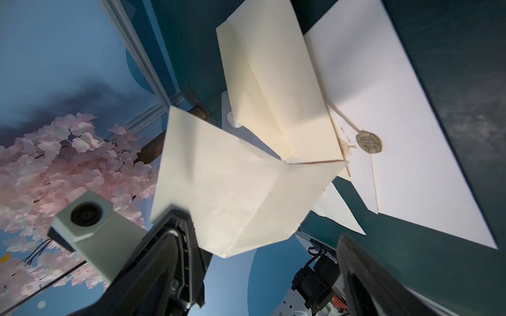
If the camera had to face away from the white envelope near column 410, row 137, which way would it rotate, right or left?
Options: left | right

left

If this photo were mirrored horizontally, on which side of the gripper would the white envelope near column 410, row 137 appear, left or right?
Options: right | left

left

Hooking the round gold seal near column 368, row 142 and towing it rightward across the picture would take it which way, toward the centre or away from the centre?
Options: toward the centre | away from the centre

away from the centre

